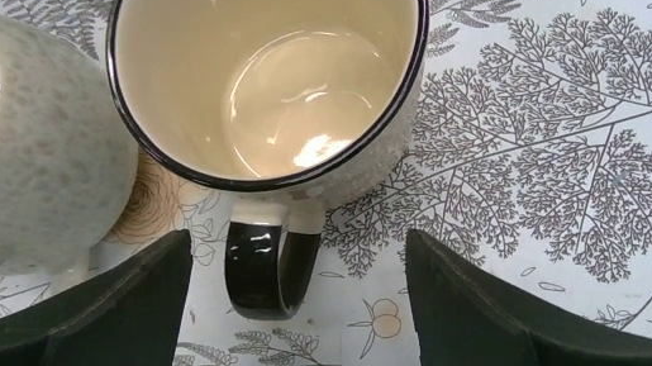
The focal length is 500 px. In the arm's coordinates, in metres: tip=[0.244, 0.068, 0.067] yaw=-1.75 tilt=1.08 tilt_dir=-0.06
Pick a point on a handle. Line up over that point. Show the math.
Handle: pixel (266, 277)
Going straight down, the gripper lands at: (297, 243)
Offset right in the image ≈ -0.004 m
Offset up in the image ≈ -0.010 m
Image right, in the arm's axes = (cos(yaw), sin(yaw)) = (cos(-1.75), sin(-1.75)) = (-0.178, -0.984)
Image up, in the arm's axes = (-sin(yaw), cos(yaw)) = (0.984, -0.178)
Move = offset right × image right + offset up × image up = -0.004 × (-0.178, -0.984) + (-0.010) × (0.984, -0.178) = (-0.009, 0.006) m
Goal = tip + move = (0.244, 0.068) + (-0.009, 0.006) = (0.235, 0.074) m
Distance to move = √((-0.009)² + 0.006²) = 0.011 m
Lined up already (within 0.02 m)? 0.011 < 0.02, so yes
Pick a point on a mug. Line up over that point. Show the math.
Mug: pixel (269, 28)
Going straight down, the gripper lands at: (297, 243)
Offset right in the image ≈ -0.020 m
Offset up in the image ≈ 0.090 m
Image right, in the arm's axes = (cos(yaw), sin(yaw)) = (cos(-1.75), sin(-1.75)) = (-0.178, -0.984)
Image up, in the arm's axes = (-sin(yaw), cos(yaw)) = (0.984, -0.178)
Move = offset right × image right + offset up × image up = -0.020 × (-0.178, -0.984) + 0.090 × (0.984, -0.178) = (0.092, 0.004) m
Goal = tip + move = (0.244, 0.068) + (0.092, 0.004) = (0.336, 0.072) m
Distance to move = √(0.092² + 0.004²) = 0.092 m
Lined up already (within 0.02 m)? 0.092 ≥ 0.02, so no
